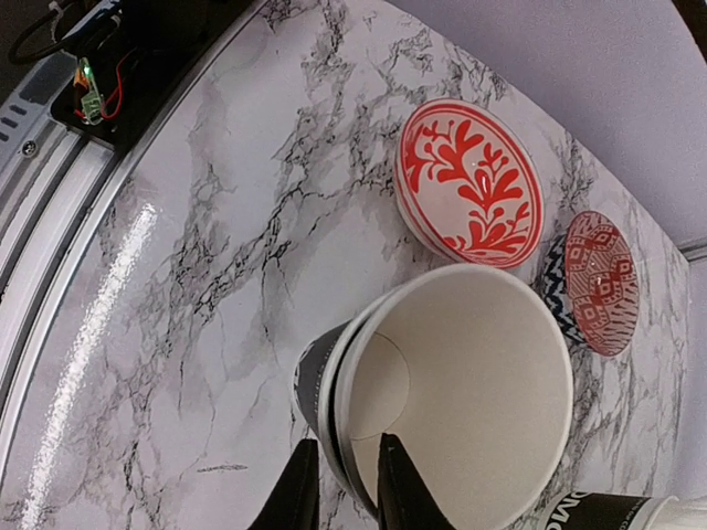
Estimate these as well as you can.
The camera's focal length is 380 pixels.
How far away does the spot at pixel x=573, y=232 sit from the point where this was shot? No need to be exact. About 28 cm
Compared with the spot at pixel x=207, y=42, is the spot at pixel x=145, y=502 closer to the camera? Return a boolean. True
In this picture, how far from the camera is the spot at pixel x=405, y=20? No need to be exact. About 32 cm
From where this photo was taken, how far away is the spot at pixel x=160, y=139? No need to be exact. About 22 cm
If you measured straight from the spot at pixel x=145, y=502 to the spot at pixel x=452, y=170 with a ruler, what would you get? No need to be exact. About 30 cm
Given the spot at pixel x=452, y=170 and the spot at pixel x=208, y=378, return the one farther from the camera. The spot at pixel x=452, y=170
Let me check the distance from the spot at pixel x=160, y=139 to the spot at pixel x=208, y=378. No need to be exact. About 15 cm
